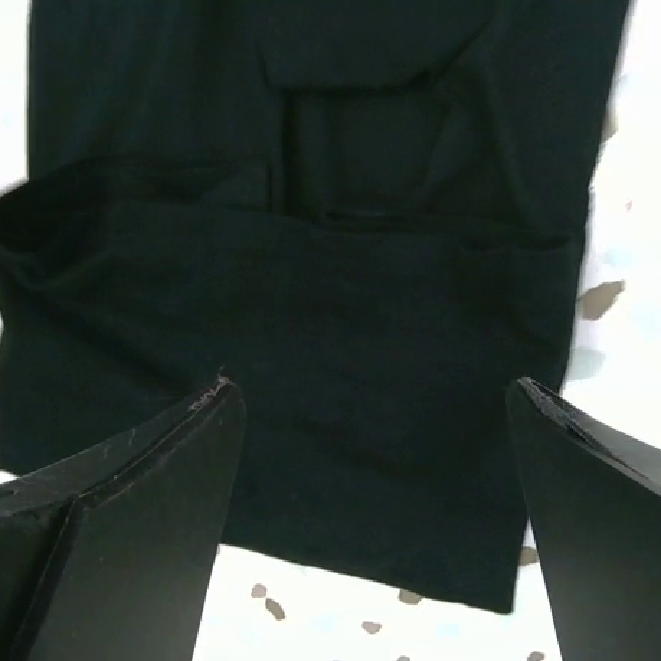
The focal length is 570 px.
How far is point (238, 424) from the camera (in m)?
0.146
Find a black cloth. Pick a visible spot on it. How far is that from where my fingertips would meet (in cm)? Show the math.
Where the fingertips would meet: at (373, 392), depth ~ 14.9 cm
Black cloth: at (307, 186), depth ~ 23.6 cm
Ahead = object depth - fingertip depth = 23.6 - 14.9 = 8.7 cm
Right of the fingertips ~ -2.8 cm
Down from the fingertips ~ -7.5 cm
Straight-line distance = sqrt(ahead**2 + right**2 + down**2) = sqrt(8.7**2 + (-2.8)**2 + (-7.5)**2) = 11.8 cm
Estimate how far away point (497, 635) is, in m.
0.266
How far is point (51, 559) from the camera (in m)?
0.064
